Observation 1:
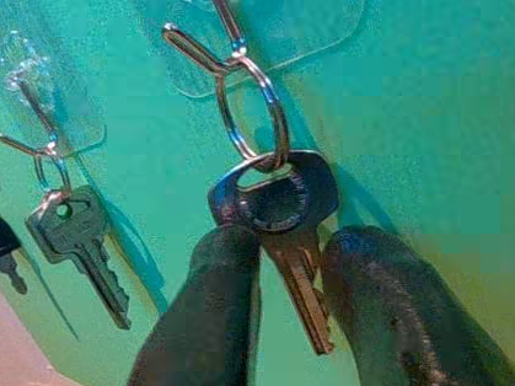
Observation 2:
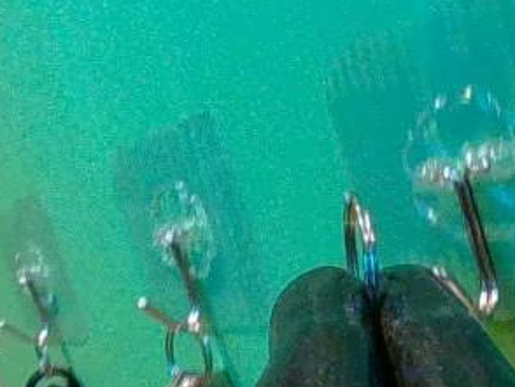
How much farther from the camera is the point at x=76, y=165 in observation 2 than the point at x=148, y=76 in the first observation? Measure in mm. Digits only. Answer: 101
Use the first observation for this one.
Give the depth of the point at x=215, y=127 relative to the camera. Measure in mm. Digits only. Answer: 115
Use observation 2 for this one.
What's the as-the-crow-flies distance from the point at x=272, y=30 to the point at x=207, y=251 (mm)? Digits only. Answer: 62
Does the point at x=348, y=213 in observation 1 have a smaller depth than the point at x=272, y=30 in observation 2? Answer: yes
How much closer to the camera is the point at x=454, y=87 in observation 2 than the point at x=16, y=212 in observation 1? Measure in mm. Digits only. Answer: 108
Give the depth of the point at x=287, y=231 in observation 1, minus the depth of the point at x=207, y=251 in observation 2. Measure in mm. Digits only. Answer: -70
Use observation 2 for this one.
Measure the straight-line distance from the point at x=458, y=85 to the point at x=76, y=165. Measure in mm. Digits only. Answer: 138
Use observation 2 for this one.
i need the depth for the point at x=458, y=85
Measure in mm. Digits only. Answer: 116
